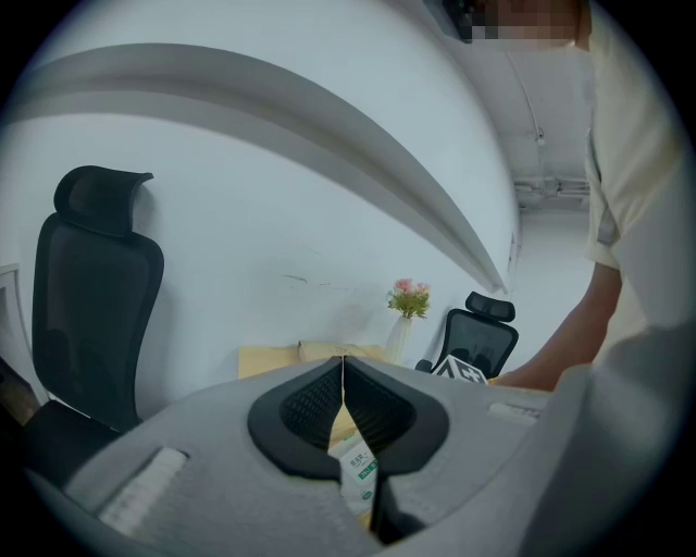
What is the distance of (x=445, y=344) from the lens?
101.2 centimetres

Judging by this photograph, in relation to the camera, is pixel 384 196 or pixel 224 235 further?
pixel 384 196

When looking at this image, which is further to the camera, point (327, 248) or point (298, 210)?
point (327, 248)

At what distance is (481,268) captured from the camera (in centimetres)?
139.6

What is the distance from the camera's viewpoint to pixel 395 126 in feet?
1.312

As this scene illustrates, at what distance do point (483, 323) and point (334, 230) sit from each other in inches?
46.08

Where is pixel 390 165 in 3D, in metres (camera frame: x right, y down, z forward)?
(0.171, -0.426, 0.550)

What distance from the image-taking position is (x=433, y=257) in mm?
881

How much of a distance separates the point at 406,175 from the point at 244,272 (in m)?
0.681

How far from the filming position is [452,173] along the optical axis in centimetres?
60.0

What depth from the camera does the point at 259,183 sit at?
40.0cm

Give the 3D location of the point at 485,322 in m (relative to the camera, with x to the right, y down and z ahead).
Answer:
(0.967, 0.323, 0.918)

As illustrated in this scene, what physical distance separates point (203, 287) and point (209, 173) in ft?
1.043

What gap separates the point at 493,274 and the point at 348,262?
189.5 cm

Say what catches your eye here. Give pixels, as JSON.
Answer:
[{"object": "pack", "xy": [358, 479]}]

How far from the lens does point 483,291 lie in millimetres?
1619

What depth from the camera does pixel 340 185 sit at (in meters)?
0.525

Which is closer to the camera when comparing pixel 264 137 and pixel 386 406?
pixel 386 406
